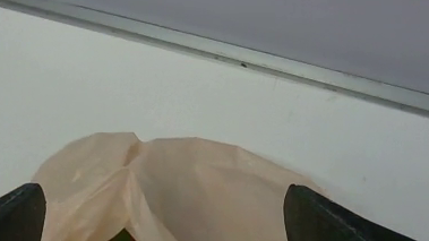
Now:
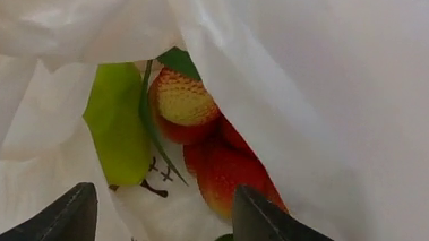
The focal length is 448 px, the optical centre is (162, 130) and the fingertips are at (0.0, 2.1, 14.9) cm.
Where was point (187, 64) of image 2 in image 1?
[125, 237]
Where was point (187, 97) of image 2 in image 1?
out of view
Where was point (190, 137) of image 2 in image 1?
out of view
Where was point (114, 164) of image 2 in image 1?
out of view
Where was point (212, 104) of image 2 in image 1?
out of view
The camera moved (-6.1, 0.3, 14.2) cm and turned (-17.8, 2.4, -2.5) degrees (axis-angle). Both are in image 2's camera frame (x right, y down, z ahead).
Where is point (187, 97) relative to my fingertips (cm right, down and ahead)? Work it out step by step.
Match in image 1: out of view, so can't triangulate
Estimated depth ≈ 19.9 cm
Right of the camera = (x − centre x) × depth ÷ focal length = (187 − 162) × 19.9 ÷ 448 = 1.1 cm
Down from the camera = (y − centre y) × depth ÷ focal length = (97 − 130) × 19.9 ÷ 448 = -1.5 cm
From the fingertips = (right, down, depth) − fingertips = (1.1, -1.5, 19.9) − (0.0, 2.1, 14.9) = (1.1, -3.6, 5.0) cm
Between the fingers? no
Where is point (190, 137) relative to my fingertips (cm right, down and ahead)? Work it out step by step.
Match in image 1: out of view, so can't triangulate
Estimated depth ≈ 22.4 cm
Right of the camera = (x − centre x) × depth ÷ focal length = (190 − 162) × 22.4 ÷ 448 = 1.4 cm
Down from the camera = (y − centre y) × depth ÷ focal length = (137 − 130) × 22.4 ÷ 448 = 0.3 cm
From the fingertips = (right, down, depth) − fingertips = (1.4, 0.3, 22.4) − (0.0, 2.1, 14.9) = (1.4, -1.8, 7.5) cm
Between the fingers? no
